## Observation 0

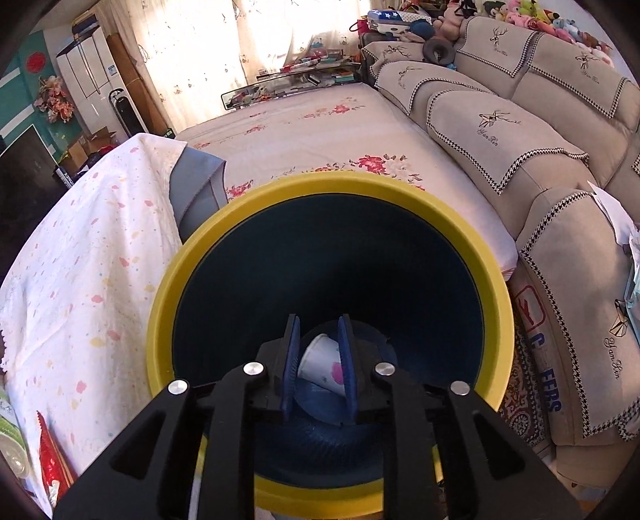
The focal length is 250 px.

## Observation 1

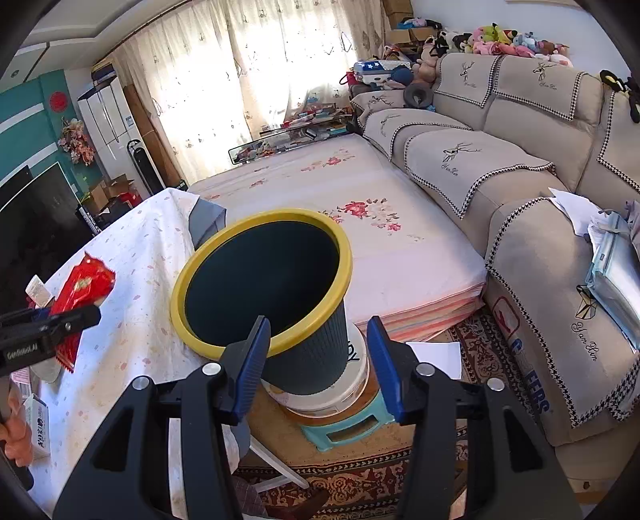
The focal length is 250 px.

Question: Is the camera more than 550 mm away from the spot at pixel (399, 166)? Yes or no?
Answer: yes

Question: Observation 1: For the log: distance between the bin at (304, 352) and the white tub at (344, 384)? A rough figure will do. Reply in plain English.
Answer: Straight-line distance, the bin at (304, 352) to the white tub at (344, 384): 201 mm.

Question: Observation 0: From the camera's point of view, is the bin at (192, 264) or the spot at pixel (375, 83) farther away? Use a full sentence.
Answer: From the camera's viewpoint, the farther of the spot at pixel (375, 83) and the bin at (192, 264) is the spot at pixel (375, 83).

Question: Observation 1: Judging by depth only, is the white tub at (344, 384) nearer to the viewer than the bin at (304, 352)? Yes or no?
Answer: no

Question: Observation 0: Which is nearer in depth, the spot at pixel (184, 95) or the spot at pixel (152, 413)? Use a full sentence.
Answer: Of the spot at pixel (184, 95) and the spot at pixel (152, 413), nearest the camera position is the spot at pixel (152, 413).

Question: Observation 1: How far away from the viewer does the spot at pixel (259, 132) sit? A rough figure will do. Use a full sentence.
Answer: Along the camera's viewing axis, the spot at pixel (259, 132) is 2429 mm out.

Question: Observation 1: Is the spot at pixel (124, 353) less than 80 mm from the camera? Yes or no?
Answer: no

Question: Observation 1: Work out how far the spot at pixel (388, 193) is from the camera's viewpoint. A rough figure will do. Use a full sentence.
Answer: The spot at pixel (388, 193) is at a depth of 1224 mm.

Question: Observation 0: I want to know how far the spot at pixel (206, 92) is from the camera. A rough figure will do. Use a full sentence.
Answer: The spot at pixel (206, 92) has a depth from the camera of 1878 mm.

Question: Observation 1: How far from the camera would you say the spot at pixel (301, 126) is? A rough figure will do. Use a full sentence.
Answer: The camera's distance to the spot at pixel (301, 126) comes out to 2157 mm.

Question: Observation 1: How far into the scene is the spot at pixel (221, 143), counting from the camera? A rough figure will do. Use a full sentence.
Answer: The camera depth at the spot at pixel (221, 143) is 2412 mm.

